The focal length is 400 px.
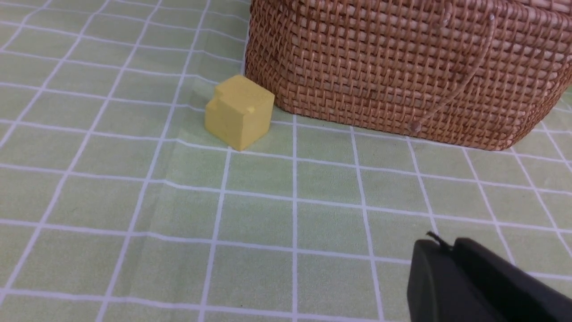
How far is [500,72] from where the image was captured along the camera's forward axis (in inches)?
11.59

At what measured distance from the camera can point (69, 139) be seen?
281 millimetres

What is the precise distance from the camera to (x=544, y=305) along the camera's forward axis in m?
0.09

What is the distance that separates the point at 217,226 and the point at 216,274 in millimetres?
33

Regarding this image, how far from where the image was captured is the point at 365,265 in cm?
25.2

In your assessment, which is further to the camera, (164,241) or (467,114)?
(467,114)

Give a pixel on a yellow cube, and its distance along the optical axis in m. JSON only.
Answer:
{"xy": [239, 112], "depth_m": 0.279}

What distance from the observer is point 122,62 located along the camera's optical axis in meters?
0.35

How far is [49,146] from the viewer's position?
27.3 centimetres

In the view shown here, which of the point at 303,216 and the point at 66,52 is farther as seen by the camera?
the point at 66,52

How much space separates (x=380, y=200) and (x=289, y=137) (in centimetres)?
8.7

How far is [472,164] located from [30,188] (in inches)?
12.69

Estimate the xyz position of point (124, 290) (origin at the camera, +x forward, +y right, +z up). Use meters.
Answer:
(0.214, -0.086, -0.066)

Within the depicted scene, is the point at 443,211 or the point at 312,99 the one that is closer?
the point at 443,211

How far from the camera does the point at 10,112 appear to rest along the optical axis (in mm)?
288

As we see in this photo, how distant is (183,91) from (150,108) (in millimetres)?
36

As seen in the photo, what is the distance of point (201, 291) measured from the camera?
222mm

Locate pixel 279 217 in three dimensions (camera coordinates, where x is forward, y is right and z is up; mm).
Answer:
(266, -6, -34)
